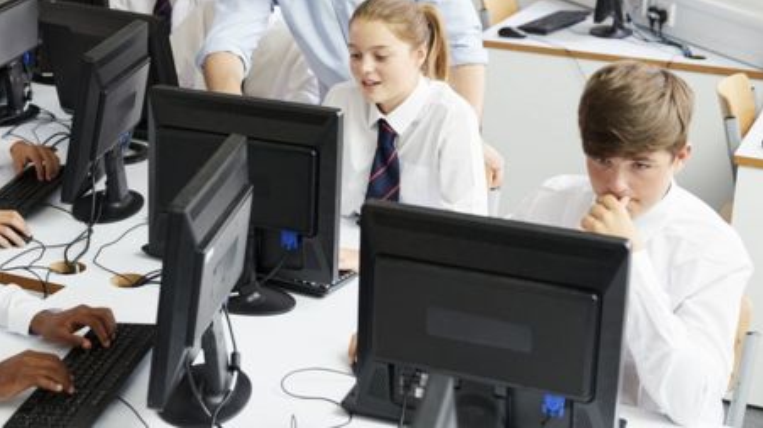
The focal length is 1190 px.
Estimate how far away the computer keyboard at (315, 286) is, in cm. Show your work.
Opposite edges: (270, 284), (356, 275)
Actual size ~ 18.2 cm
Size in pixels = sqrt((356 - 270)**2 + (284 - 275)**2) = 86 px
Distance = focal length * actual size / size in pixels = 1190 * 18.2 / 86 = 251.8 cm
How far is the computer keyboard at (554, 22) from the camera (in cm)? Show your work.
Opposite edges: (523, 32), (588, 10)
Actual size ~ 29.1 cm
Size in pixels = sqrt((588 - 523)**2 + (32 - 10)**2) = 69 px
Distance = focal length * actual size / size in pixels = 1190 * 29.1 / 69 = 501.9 cm
